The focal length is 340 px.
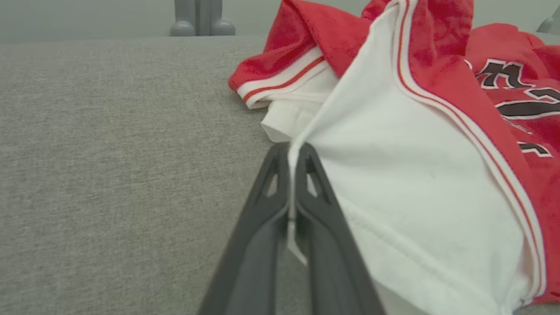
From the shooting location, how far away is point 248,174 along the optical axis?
0.181 meters

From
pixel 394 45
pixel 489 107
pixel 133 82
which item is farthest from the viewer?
pixel 133 82

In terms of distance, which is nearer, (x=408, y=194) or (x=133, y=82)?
(x=408, y=194)

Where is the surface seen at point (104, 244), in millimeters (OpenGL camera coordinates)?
(-74, -37, -145)

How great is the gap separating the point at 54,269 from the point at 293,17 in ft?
0.568

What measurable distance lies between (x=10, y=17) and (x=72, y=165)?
44.2 centimetres

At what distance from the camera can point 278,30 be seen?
0.208 meters

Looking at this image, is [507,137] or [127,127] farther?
[127,127]

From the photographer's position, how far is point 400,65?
0.529 feet

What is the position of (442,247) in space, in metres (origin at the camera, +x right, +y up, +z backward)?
(0.057, -0.032, -0.121)

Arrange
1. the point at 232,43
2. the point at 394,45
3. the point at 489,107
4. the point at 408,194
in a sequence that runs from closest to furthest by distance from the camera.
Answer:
the point at 408,194
the point at 394,45
the point at 489,107
the point at 232,43

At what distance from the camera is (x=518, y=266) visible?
13.8 cm

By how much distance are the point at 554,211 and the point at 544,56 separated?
187mm

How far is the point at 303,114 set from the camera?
0.193 m

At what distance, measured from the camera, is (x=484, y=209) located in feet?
0.464

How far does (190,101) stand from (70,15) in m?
0.403

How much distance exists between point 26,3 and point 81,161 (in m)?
0.431

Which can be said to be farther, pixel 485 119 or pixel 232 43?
pixel 232 43

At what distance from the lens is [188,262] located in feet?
0.477

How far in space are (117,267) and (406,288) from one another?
110mm

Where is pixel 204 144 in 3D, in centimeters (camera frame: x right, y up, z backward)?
(-4.2, 0.7, -19.0)

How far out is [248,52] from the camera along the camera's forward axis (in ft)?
0.907

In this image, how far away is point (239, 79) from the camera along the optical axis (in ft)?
0.692
